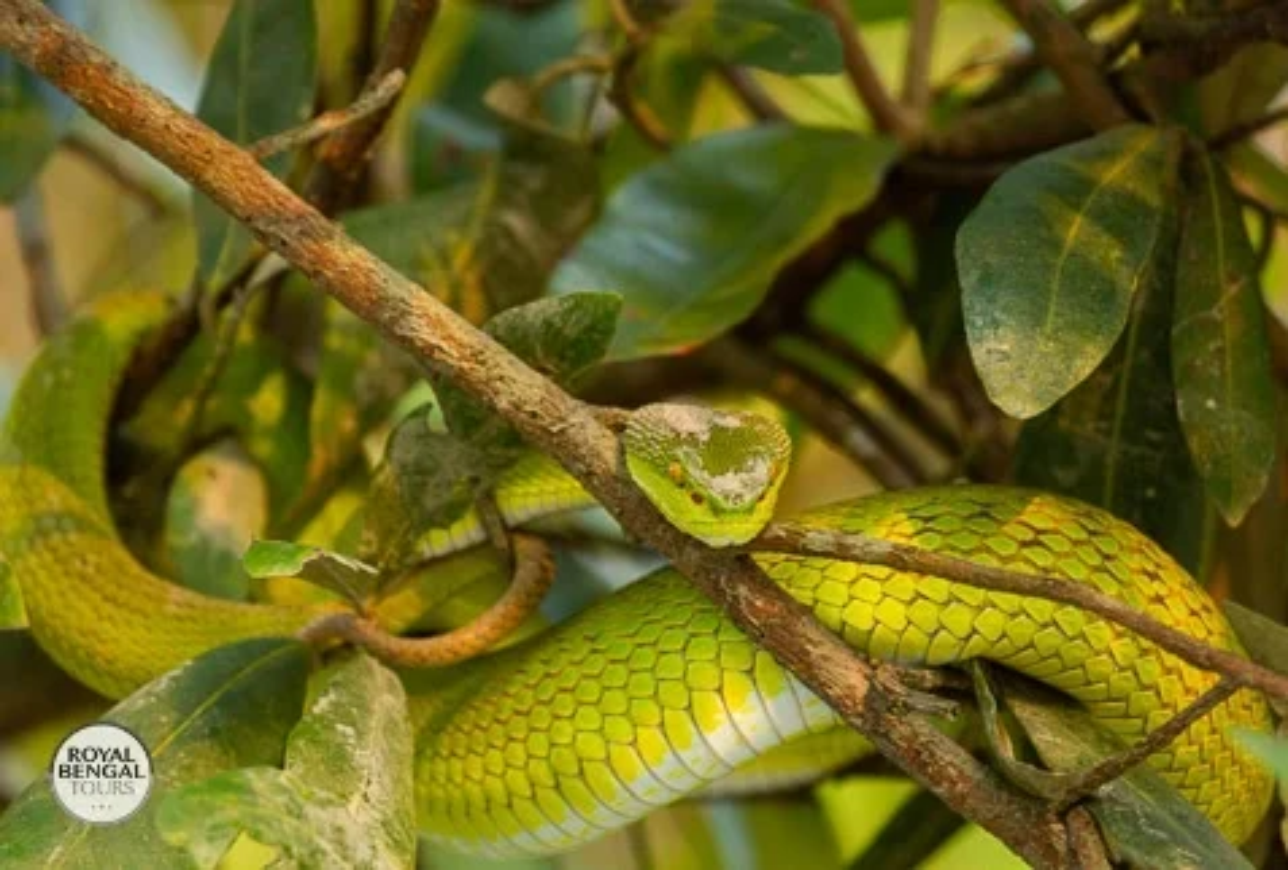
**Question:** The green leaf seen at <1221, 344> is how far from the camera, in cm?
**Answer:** Estimated at 56.8 cm.

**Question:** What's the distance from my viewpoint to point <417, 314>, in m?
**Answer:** The depth is 0.507 m.

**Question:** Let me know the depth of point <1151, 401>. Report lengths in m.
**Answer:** I'd estimate 0.600 m.

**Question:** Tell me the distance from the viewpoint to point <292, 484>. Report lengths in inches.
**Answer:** About 26.8 in from the camera.

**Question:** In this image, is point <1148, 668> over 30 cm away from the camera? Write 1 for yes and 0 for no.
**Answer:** 1

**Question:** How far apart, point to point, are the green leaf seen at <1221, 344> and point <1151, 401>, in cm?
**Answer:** Close to 3.4 cm.

